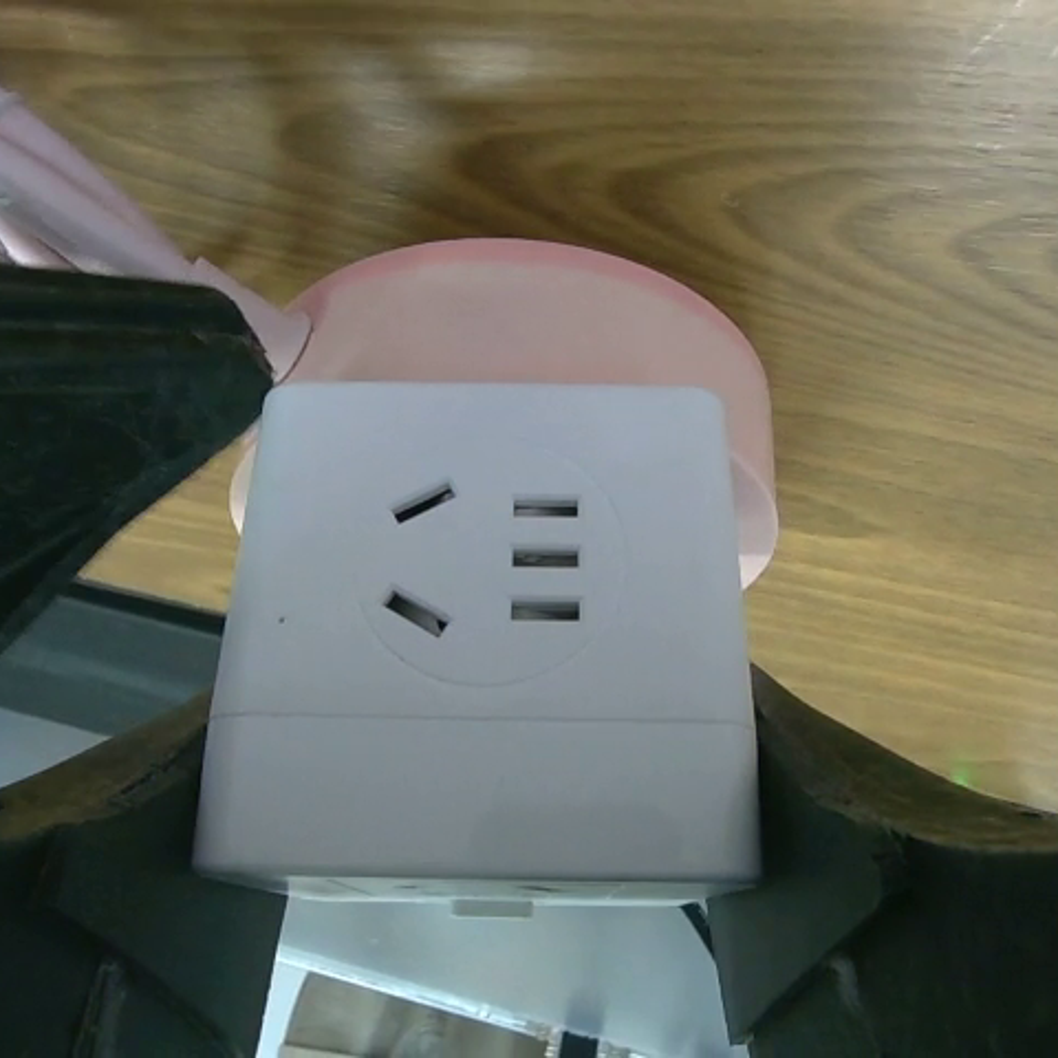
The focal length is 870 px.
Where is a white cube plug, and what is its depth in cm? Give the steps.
Location: (486, 695)
Edges: (223, 639), (746, 645)
Size in the image = sqrt((746 - 223)^2 + (645 - 639)^2) = 523 px
Physical size ≈ 5.8 cm
Depth = focal length * physical size / size in the image = 870 * 5.8 / 523 = 9.6 cm
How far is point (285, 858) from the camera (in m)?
0.09
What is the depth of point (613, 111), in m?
0.15
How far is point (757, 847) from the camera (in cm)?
8.9
